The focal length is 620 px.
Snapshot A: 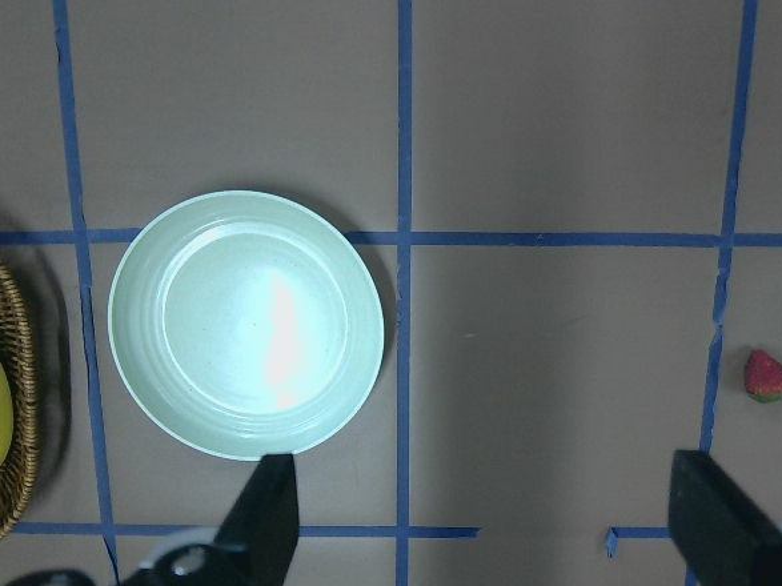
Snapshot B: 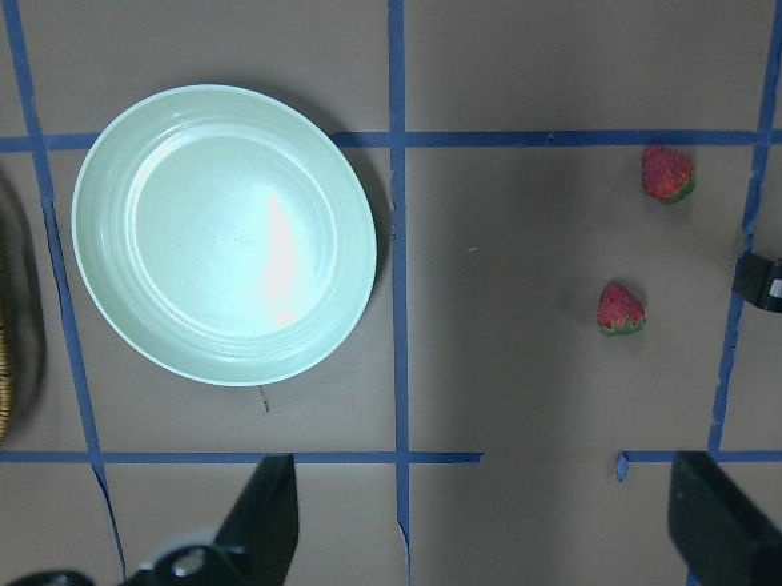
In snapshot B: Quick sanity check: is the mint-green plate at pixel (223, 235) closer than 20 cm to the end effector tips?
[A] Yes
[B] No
B
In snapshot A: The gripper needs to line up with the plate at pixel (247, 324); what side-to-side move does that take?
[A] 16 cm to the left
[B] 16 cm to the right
A
